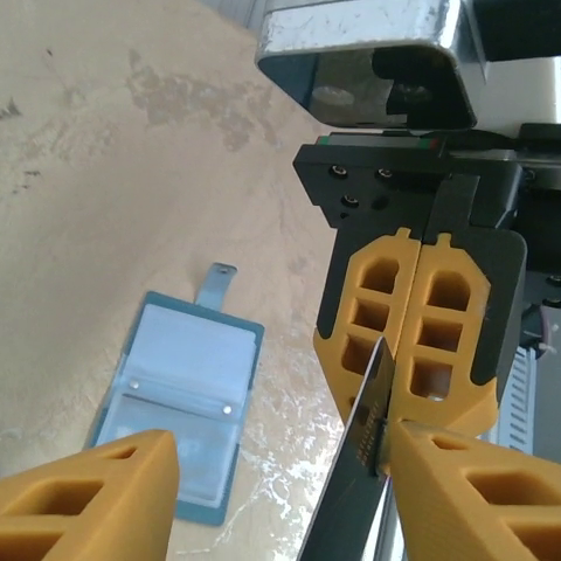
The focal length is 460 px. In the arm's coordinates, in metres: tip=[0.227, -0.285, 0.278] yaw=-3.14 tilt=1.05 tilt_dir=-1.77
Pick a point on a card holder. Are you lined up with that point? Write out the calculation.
Card holder: pixel (180, 403)
Going straight down, the gripper lands at: (152, 523)
Gap right in the picture ≈ 0.008 m
Gap up in the picture ≈ 0.080 m
Picture right, in the arm's axes = (cos(yaw), sin(yaw)) = (cos(-3.14), sin(-3.14)) = (-1.000, -0.002)
Picture up, in the arm's axes = (-sin(yaw), cos(yaw)) = (0.002, -1.000)
Move = gap right · picture right + gap up · picture up = 0.008 · (-1.000, -0.002) + 0.080 · (0.002, -1.000) = (-0.008, -0.080) m
Target = tip + move = (0.227, -0.285) + (-0.008, -0.080) = (0.219, -0.365) m
Length of the move = √((-0.008)² + (-0.080)²) = 0.080 m
Lined up (within 0.02 m)? 0.080 ≥ 0.02, so no
